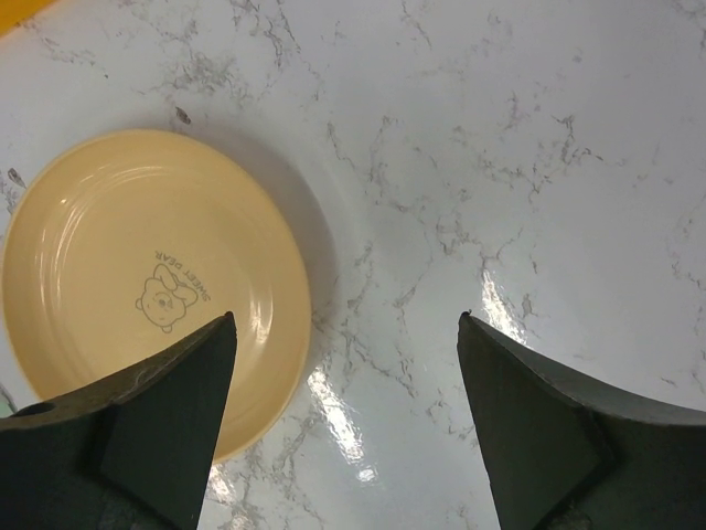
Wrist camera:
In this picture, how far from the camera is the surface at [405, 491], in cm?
approximately 26.1 centimetres

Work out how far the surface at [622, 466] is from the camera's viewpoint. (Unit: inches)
approximately 2.3 inches

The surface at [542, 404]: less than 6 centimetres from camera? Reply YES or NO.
NO

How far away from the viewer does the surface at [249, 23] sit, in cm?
approximately 24.4 centimetres

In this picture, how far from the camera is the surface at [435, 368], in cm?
approximately 24.8 centimetres

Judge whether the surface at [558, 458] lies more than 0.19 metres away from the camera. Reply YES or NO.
NO

